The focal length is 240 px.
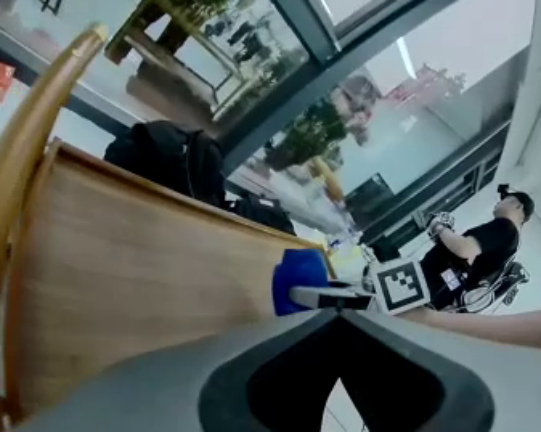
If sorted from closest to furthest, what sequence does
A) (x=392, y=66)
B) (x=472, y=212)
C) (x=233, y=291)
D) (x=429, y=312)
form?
(x=429, y=312) → (x=233, y=291) → (x=392, y=66) → (x=472, y=212)

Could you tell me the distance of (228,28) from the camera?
24.95 inches

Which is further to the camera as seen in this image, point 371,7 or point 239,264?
point 371,7

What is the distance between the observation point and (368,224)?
7.176ft

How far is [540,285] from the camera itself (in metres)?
2.019

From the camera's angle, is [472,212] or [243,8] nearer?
[243,8]

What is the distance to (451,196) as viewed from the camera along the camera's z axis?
85.84 inches

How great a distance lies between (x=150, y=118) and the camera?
2.644 feet

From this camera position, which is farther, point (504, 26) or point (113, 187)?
point (504, 26)

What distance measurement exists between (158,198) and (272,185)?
956mm

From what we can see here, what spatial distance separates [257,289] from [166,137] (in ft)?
1.598

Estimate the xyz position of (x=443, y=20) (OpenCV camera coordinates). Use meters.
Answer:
(0.688, -0.842, 0.660)

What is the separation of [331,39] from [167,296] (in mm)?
783

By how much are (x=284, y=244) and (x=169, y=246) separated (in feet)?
0.988

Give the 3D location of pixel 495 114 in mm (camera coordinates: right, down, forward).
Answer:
(1845, -848, 1365)

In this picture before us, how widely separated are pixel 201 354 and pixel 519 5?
1628mm

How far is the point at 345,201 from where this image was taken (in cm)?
177.8

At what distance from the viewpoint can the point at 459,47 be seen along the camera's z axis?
0.788 meters

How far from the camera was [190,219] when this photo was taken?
39.5 cm

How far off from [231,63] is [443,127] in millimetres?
1512

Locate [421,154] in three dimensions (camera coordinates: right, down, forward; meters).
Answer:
(1.153, -0.472, 1.593)

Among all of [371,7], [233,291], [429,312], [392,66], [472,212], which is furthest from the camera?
[472,212]

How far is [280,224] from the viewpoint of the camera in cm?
113.9
